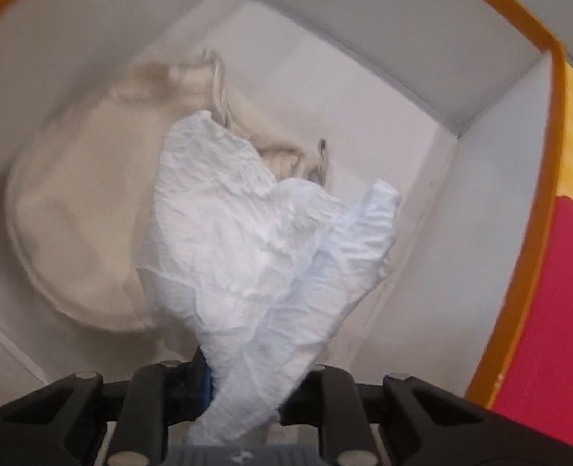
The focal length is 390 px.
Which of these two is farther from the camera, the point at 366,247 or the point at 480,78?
the point at 480,78

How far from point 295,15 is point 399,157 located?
13.2 cm

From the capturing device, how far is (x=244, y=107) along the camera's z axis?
229mm

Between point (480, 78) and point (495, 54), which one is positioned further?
point (480, 78)

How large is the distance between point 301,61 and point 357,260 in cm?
20.2

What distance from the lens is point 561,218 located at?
12.2 centimetres

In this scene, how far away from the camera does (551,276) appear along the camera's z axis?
11.4cm

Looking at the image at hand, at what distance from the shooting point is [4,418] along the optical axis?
0.055 meters

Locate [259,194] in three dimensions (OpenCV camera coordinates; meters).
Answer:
(-0.008, -0.012, 0.119)

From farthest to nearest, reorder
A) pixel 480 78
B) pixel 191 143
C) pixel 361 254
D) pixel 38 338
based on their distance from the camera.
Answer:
pixel 480 78 > pixel 38 338 > pixel 191 143 > pixel 361 254

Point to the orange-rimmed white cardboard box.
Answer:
[555, 124]

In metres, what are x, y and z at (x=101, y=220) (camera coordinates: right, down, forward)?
(-0.097, -0.007, 0.190)

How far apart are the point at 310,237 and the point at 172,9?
210 millimetres

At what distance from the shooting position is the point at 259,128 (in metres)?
0.225

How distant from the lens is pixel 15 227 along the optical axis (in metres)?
0.171

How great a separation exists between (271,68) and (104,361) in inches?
8.11

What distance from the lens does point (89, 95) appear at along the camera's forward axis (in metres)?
0.206

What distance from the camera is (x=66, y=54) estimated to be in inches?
6.78
